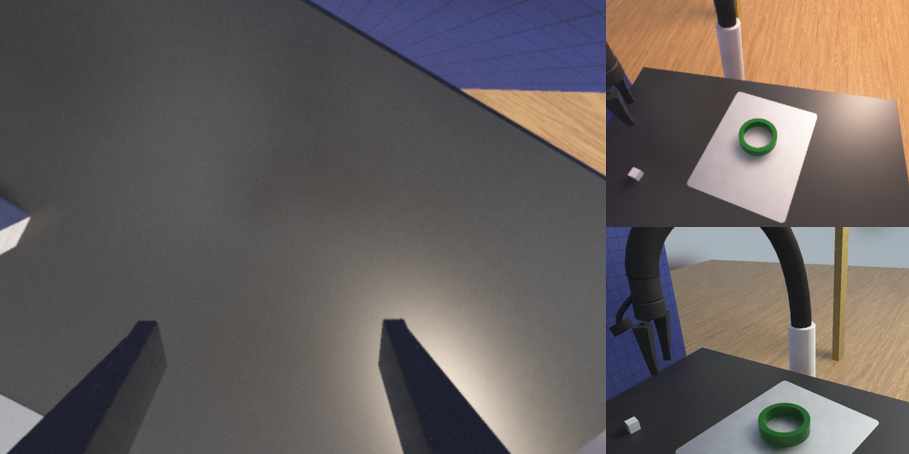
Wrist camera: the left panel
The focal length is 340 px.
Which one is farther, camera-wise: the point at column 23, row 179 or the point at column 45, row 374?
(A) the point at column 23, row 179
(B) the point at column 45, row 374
B
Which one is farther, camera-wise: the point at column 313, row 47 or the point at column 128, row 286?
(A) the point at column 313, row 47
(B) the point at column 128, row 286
B
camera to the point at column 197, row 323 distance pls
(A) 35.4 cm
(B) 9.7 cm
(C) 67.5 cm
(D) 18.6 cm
D
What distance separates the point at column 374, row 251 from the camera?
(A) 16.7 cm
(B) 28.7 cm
A
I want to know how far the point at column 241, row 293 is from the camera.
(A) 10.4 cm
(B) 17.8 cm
B
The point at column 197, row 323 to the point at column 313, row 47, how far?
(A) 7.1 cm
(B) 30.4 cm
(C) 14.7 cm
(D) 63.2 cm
C
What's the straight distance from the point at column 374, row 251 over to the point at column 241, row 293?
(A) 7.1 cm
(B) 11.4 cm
A
